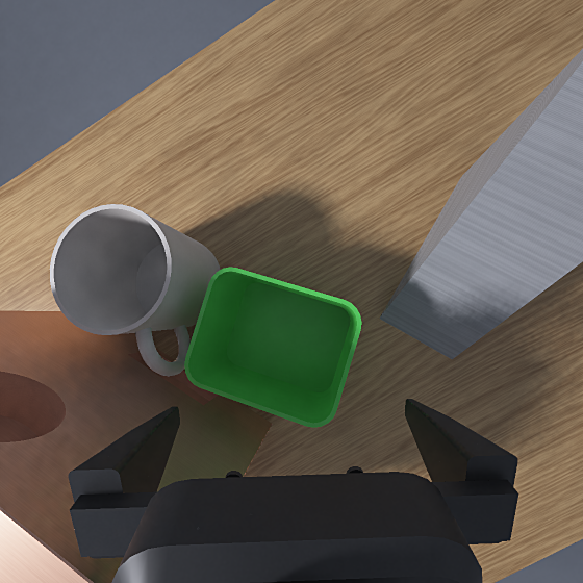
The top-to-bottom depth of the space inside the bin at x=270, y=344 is 7.8cm.
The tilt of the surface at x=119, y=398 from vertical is 0 degrees.
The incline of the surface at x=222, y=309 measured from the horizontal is 90 degrees.
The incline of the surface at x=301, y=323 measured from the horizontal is 0 degrees.
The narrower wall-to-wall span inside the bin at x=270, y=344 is 7.7cm.
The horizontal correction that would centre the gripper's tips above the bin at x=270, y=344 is 3.3cm.
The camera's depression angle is 82 degrees.
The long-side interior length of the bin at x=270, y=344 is 9.8cm.
